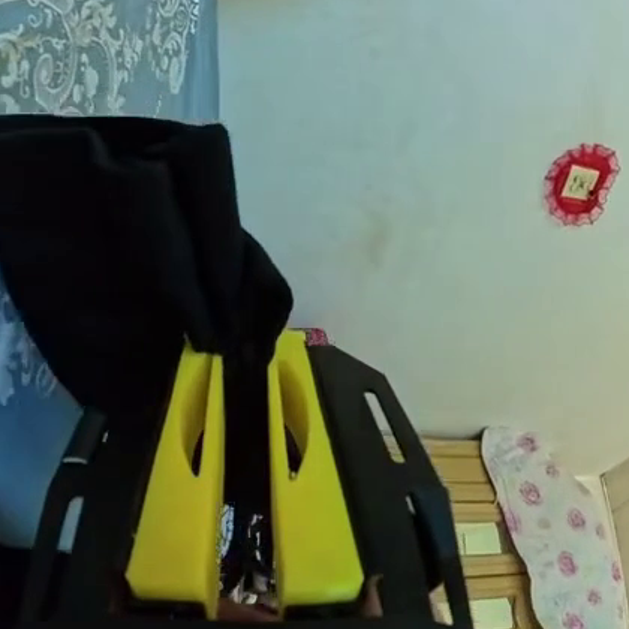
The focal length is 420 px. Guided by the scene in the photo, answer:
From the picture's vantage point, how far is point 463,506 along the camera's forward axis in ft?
6.309

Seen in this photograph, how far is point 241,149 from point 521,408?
182.4cm

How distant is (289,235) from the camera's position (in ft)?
4.325

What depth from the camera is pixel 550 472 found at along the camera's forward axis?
207.7 cm

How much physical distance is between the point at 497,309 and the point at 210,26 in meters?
1.334

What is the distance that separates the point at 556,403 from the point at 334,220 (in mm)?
1603

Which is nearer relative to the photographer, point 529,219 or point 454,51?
point 454,51

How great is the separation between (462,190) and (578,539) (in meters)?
1.891

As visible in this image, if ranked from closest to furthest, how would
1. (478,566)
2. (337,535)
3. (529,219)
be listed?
(337,535) → (529,219) → (478,566)

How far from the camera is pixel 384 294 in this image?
1496 mm

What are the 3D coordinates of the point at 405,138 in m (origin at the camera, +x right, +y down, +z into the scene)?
(0.258, -0.481, 1.109)

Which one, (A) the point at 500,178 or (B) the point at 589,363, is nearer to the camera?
(A) the point at 500,178

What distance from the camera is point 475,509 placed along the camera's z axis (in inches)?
76.03

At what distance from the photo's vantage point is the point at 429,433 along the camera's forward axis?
85.34 inches

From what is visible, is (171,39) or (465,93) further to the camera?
(465,93)

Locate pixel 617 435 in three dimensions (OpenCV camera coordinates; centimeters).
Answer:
(201.9, 72.7, 233.0)

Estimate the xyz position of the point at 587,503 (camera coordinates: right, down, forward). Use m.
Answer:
(1.619, 1.031, 2.024)

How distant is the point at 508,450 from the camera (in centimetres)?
212.0

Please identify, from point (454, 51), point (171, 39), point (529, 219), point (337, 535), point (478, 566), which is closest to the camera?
point (337, 535)

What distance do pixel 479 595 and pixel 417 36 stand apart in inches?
85.92

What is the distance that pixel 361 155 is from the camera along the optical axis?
1140 mm

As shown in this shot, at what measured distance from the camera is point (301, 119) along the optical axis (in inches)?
41.79

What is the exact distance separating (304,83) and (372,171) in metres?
0.312
